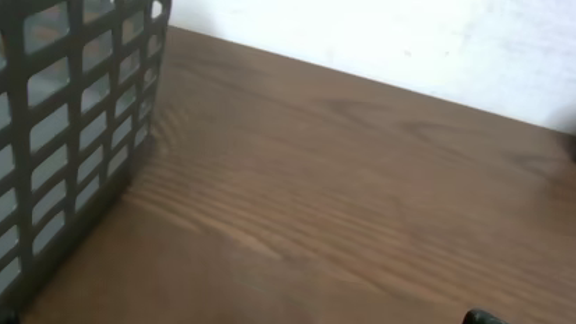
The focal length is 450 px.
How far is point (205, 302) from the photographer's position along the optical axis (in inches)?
10.77

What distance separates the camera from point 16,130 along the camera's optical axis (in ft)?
0.53

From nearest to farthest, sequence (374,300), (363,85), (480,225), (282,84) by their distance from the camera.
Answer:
(374,300) → (480,225) → (282,84) → (363,85)

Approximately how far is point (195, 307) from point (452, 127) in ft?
1.25

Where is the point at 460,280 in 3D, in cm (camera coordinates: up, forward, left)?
(-8.6, 34.1, -12.4)

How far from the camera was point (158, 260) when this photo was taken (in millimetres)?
290

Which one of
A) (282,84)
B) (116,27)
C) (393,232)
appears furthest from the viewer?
(282,84)

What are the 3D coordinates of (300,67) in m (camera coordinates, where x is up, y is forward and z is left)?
(0.119, 0.586, -0.014)

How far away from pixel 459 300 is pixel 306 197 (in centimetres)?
13.4

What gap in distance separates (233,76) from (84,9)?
34.7 centimetres

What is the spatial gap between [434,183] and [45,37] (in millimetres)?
360

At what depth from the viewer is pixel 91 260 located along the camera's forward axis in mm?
277

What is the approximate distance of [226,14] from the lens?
60.0cm

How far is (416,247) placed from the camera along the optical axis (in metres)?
0.36

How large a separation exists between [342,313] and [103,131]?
18.4 cm

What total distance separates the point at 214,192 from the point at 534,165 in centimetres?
34.8

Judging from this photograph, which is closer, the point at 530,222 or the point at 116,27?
the point at 116,27

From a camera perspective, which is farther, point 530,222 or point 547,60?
point 547,60

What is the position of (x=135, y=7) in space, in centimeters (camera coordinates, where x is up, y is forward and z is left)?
(7.9, 22.6, 7.8)

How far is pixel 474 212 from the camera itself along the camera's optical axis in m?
0.41

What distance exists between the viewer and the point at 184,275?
11.23 inches

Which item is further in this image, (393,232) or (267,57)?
(267,57)

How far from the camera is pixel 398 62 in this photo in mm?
587
